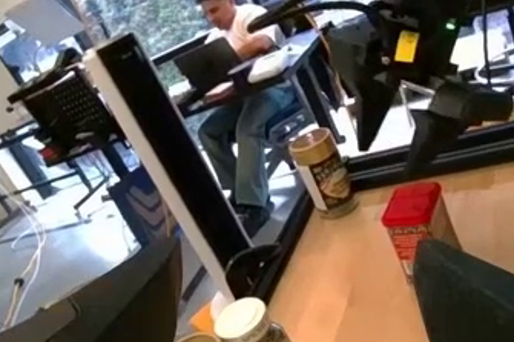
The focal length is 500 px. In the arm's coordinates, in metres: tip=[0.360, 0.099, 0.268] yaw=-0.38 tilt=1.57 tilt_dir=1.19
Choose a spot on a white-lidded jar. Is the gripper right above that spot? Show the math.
White-lidded jar: pixel (253, 338)
Where the gripper would land: below the image
Gap right in the image ≈ -0.084 m
Gap up in the image ≈ 0.219 m
Image right, in the arm's axes = (cos(yaw), sin(yaw)) = (cos(-0.38), sin(-0.38)) = (0.929, -0.371)
Image up, in the arm's axes = (-sin(yaw), cos(yaw)) = (0.371, 0.929)
Move = gap right · image right + gap up · image up = -0.084 · (0.929, -0.371) + 0.219 · (0.371, 0.929) = (0.003, 0.235) m
Target = tip + move = (0.360, 0.099) + (0.003, 0.235) = (0.363, 0.334) m
Distance to move = √(0.003² + 0.235²) = 0.235 m
Lined up (within 0.02 m)? 0.235 ≥ 0.02, so no
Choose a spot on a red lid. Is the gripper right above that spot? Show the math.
Red lid: pixel (413, 201)
Where the gripper would land: below the image
Gap right in the image ≈ 0.080 m
Gap up in the image ≈ 0.333 m
Image right, in the arm's axes = (cos(yaw), sin(yaw)) = (cos(-0.38), sin(-0.38)) = (0.929, -0.371)
Image up, in the arm's axes = (-sin(yaw), cos(yaw)) = (0.371, 0.929)
Move = gap right · image right + gap up · image up = 0.080 · (0.929, -0.371) + 0.333 · (0.371, 0.929) = (0.198, 0.280) m
Target = tip + move = (0.360, 0.099) + (0.198, 0.280) = (0.558, 0.379) m
Distance to move = √(0.198² + 0.280²) = 0.343 m
Lined up (within 0.02 m)? 0.343 ≥ 0.02, so no
